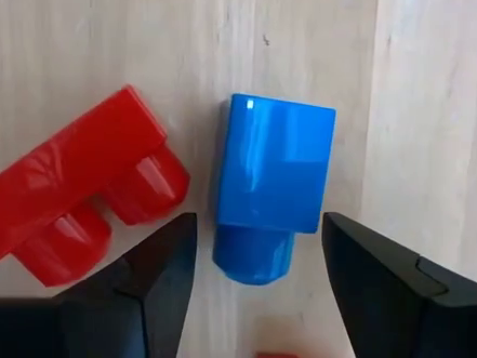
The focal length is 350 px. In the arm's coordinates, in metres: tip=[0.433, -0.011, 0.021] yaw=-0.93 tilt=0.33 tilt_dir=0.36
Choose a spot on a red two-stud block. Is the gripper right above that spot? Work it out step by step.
Red two-stud block: pixel (28, 217)
Going straight down, the gripper lands at: (261, 224)
Error right in the image ~ -0.066 m
Error up in the image ~ 0.005 m
Image right, in the arm's axes = (cos(yaw), sin(yaw)) = (cos(-0.93), sin(-0.93)) = (0.598, -0.802)
Image up, in the arm's axes = (-sin(yaw), cos(yaw)) = (0.802, 0.598)
Move = error right * image right + error up * image up = -0.066 * (0.598, -0.802) + 0.005 * (0.802, 0.598) = (-0.035, 0.056) m
Goal = tip + move = (0.433, -0.011) + (-0.035, 0.056) = (0.398, 0.045) m
Distance to move = sqrt((-0.035)**2 + 0.056**2) = 0.066 m
Lined up (within 0.02 m)? 0.066 >= 0.02, so no
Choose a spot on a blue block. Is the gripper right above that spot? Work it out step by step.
Blue block: pixel (279, 141)
Going straight down, the gripper lands at: (261, 224)
Error right in the image ~ 0.003 m
Error up in the image ~ 0.025 m
Image right, in the arm's axes = (cos(yaw), sin(yaw)) = (cos(-0.93), sin(-0.93)) = (0.598, -0.802)
Image up, in the arm's axes = (-sin(yaw), cos(yaw)) = (0.802, 0.598)
Move = error right * image right + error up * image up = 0.003 * (0.598, -0.802) + 0.025 * (0.802, 0.598) = (0.022, 0.013) m
Goal = tip + move = (0.433, -0.011) + (0.022, 0.013) = (0.455, 0.002) m
Distance to move = sqrt(0.022**2 + 0.013**2) = 0.026 m
Lined up (within 0.02 m)? 0.026 >= 0.02, so no
